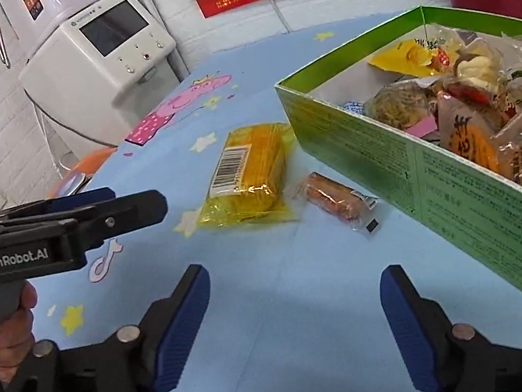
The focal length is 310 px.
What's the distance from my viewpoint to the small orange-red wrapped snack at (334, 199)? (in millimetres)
208 mm or so.

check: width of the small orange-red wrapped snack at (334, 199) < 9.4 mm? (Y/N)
N

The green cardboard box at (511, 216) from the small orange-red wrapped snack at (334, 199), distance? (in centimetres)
11.6 cm or so.

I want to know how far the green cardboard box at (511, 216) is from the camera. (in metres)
Its depth is about 0.114 m.

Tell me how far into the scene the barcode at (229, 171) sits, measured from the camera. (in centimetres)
Estimated at 23.3 cm.

